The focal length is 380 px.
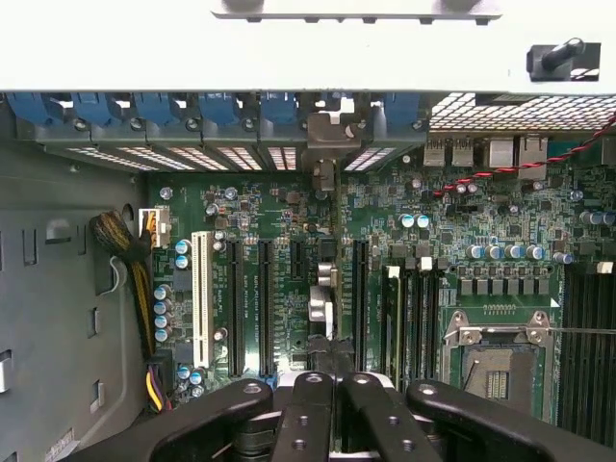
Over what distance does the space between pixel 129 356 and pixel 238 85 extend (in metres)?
0.198

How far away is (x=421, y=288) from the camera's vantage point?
247 mm

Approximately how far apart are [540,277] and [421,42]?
0.217 meters

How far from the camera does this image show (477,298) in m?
0.253

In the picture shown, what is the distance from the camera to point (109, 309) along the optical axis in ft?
0.680

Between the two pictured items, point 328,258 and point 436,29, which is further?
point 328,258

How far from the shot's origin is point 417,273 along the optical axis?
0.243 metres

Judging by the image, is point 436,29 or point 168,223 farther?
point 168,223

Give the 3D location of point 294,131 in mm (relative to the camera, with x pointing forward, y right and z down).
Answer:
(137, -5, -38)

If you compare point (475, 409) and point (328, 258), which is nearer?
point (475, 409)

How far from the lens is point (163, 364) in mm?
234

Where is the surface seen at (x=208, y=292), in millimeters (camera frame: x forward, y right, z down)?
(239, -62, 36)

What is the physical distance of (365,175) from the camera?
0.247 meters

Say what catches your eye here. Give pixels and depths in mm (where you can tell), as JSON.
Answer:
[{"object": "gpu", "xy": [323, 289]}, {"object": "CPU socket", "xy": [495, 364], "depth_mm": 254}]

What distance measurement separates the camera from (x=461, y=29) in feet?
0.315

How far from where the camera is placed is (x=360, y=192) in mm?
248

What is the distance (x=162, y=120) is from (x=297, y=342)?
17.1 centimetres

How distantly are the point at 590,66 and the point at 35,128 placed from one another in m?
0.176
